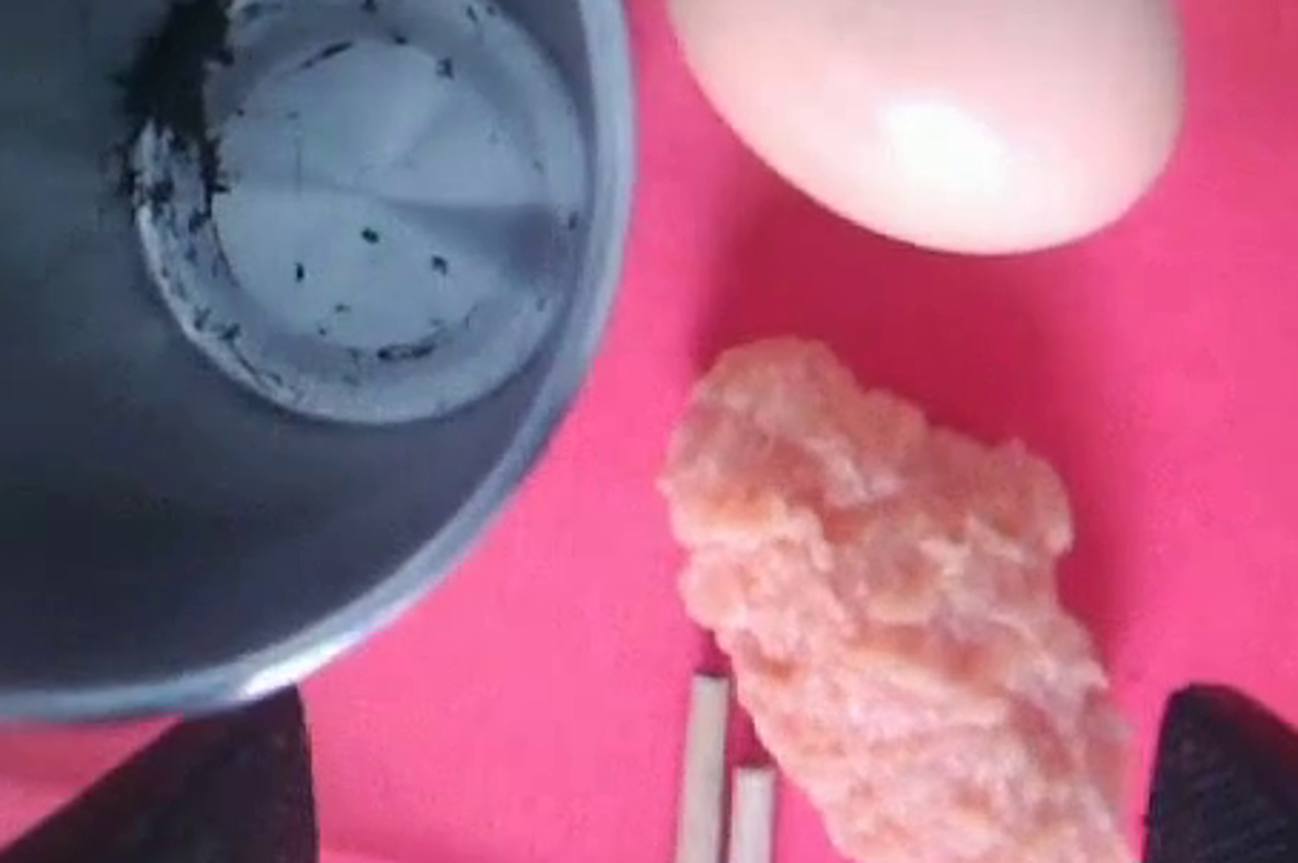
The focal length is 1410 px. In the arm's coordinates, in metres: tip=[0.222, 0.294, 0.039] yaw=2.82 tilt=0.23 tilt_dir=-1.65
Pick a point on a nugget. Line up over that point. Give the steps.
Nugget: pixel (899, 635)
Where the gripper would land: (753, 663)
Gap right in the picture ≈ 0.015 m
Gap up in the picture ≈ 0.005 m
Picture right, in the arm's axes = (cos(yaw), sin(yaw)) = (cos(2.82), sin(2.82)) = (-0.949, 0.316)
Picture up, in the arm's axes = (-sin(yaw), cos(yaw)) = (-0.316, -0.949)
Move = gap right × picture right + gap up × picture up = 0.015 × (-0.949, 0.316) + 0.005 × (-0.316, -0.949) = (-0.016, 0.000) m
New position = tip + move = (0.222, 0.294) + (-0.016, 0.000) = (0.206, 0.294) m
Distance to move = √((-0.016)² + 0.000²) = 0.016 m
Lined up to begin with (within 0.02 m)? 0.016 < 0.02, so yes
